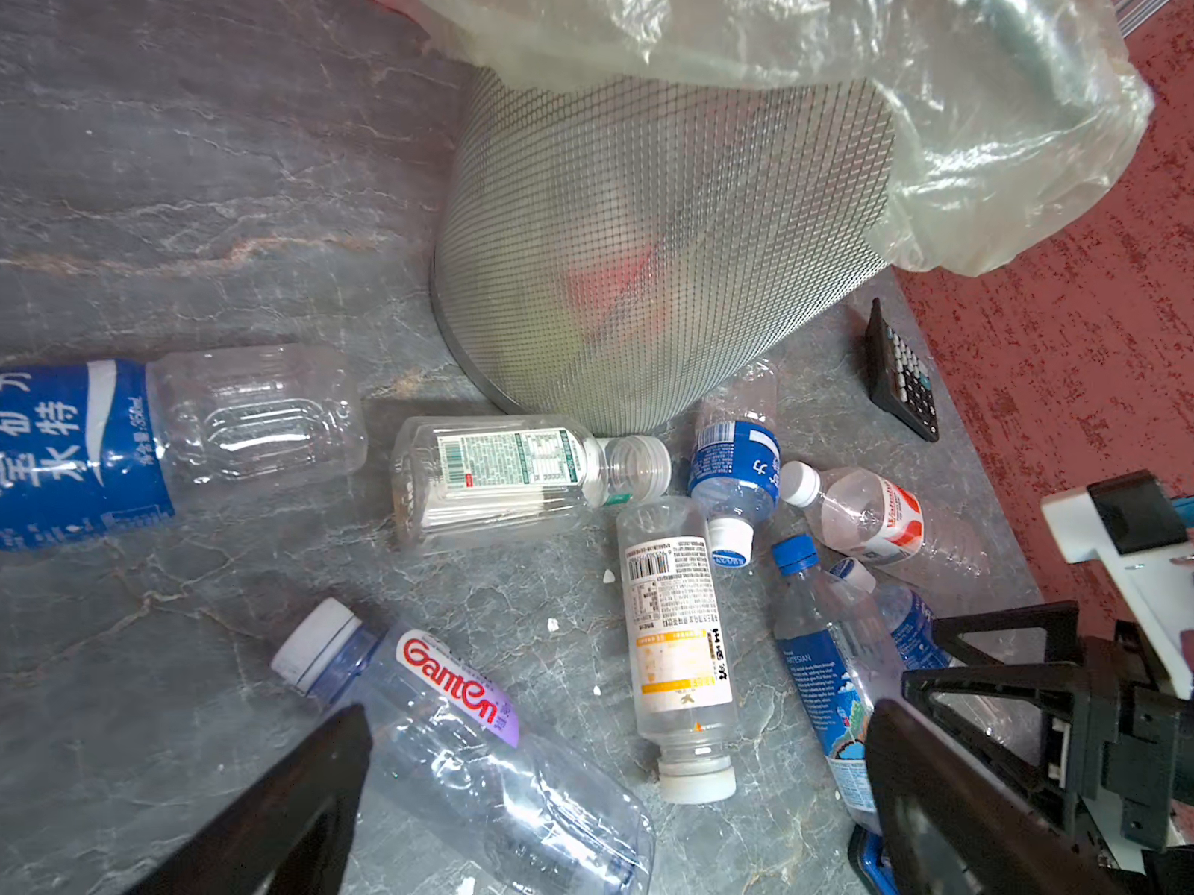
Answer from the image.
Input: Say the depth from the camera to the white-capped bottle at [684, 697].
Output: 26.1 cm.
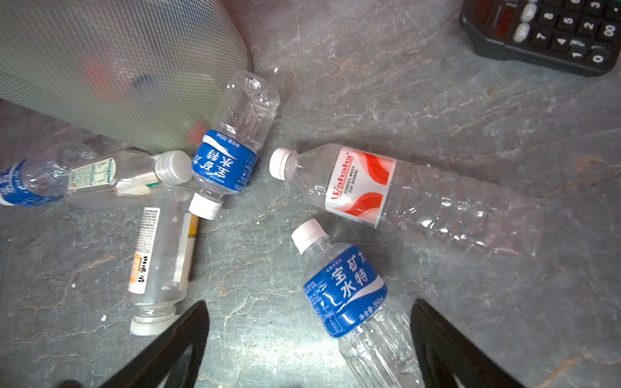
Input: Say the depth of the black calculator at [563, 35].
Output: 20.7 cm.
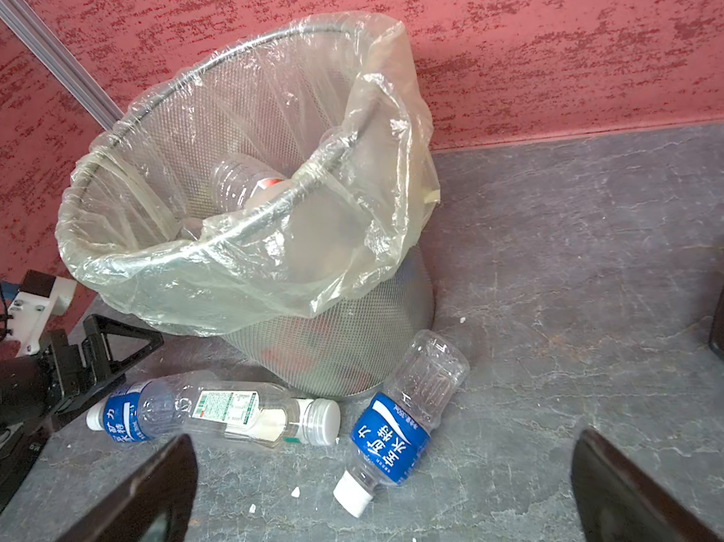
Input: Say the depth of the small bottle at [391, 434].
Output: 33.2 cm.
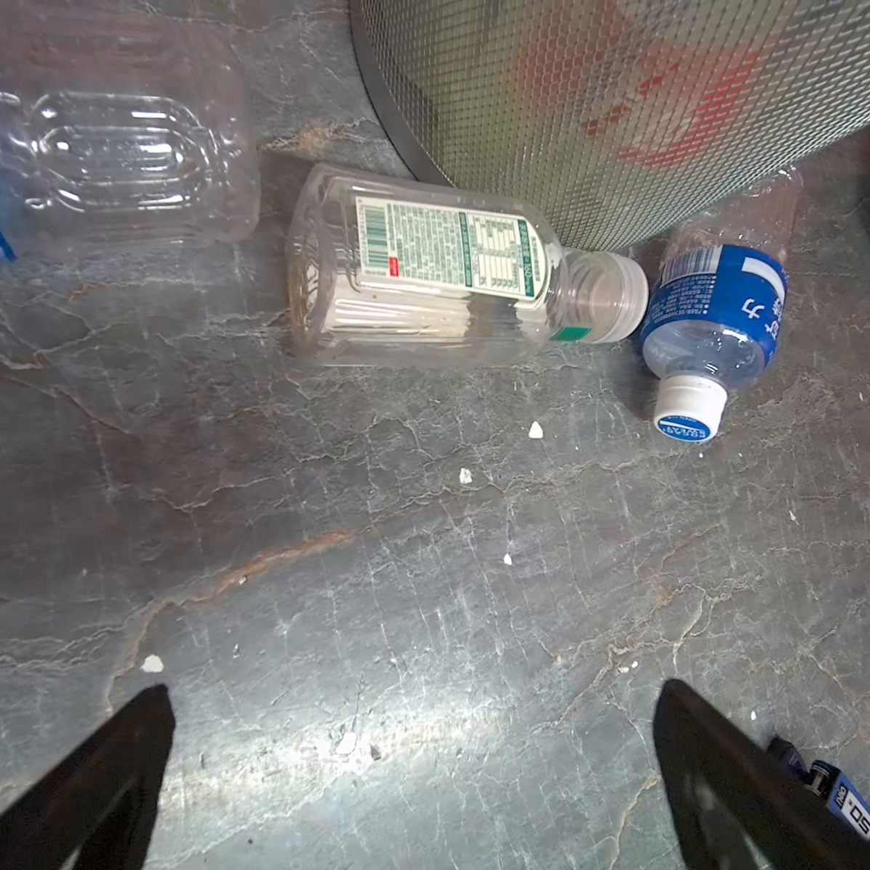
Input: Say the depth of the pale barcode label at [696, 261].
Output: 25.7 cm.
